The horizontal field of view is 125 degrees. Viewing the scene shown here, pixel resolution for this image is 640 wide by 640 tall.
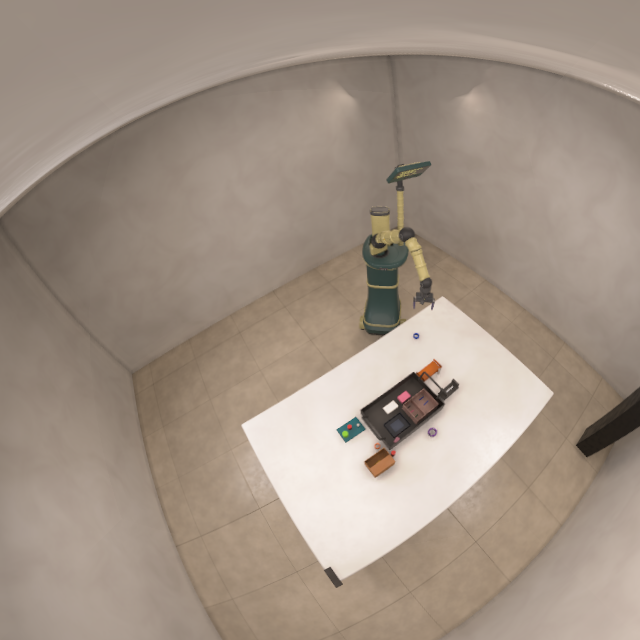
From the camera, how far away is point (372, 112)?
8.771 ft

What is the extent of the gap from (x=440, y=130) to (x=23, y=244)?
4.196 metres

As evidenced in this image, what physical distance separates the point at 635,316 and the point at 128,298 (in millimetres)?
4780

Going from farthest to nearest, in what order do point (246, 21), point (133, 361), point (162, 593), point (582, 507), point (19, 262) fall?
point (133, 361), point (19, 262), point (582, 507), point (162, 593), point (246, 21)

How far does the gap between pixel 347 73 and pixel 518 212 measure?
2.188 metres

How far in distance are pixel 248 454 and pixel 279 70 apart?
342.9 cm

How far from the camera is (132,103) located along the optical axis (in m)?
0.292

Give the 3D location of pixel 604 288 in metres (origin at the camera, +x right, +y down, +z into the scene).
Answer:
(2.477, -0.274, 1.690)

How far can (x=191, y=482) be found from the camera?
7.135 ft

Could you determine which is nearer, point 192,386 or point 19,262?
point 19,262

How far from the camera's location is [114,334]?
2679mm

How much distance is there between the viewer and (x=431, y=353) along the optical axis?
5.898ft

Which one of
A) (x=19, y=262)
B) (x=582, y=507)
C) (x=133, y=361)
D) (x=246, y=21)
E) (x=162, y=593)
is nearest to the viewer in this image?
(x=246, y=21)

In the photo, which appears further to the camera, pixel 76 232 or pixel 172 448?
pixel 172 448

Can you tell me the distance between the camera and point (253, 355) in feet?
9.794

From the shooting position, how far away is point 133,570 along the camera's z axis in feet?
3.786

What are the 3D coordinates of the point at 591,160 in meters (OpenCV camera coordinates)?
(2.041, -1.199, 1.289)

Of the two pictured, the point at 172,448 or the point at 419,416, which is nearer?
the point at 419,416

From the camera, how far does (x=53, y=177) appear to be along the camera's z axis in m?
1.482

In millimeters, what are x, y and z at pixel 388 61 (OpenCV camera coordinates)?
(757, -2857, 2295)

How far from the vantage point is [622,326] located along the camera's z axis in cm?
161.6

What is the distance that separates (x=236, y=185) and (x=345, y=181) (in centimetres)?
128.4

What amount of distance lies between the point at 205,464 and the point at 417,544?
6.191ft
